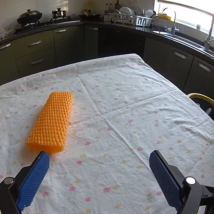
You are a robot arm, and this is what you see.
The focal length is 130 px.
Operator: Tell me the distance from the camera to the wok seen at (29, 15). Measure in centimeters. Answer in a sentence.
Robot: The image puts the wok seen at (29, 15) at a depth of 102.5 cm.
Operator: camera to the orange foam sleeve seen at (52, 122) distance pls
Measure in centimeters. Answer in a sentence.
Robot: From the viewpoint of this photo, the orange foam sleeve seen at (52, 122) is 21.1 cm away.
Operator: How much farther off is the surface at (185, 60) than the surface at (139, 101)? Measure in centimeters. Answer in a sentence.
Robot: The front-to-back separation from the surface at (139, 101) back to the surface at (185, 60) is 41.4 cm.
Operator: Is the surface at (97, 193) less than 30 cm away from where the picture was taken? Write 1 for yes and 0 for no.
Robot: 1
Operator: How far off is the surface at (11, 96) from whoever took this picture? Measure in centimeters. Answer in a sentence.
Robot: The distance between the lens and the surface at (11, 96) is 29.6 cm.
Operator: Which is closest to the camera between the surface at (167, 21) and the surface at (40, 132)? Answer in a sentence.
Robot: The surface at (167, 21) and the surface at (40, 132) differ in depth, and the closer of them is the surface at (40, 132).
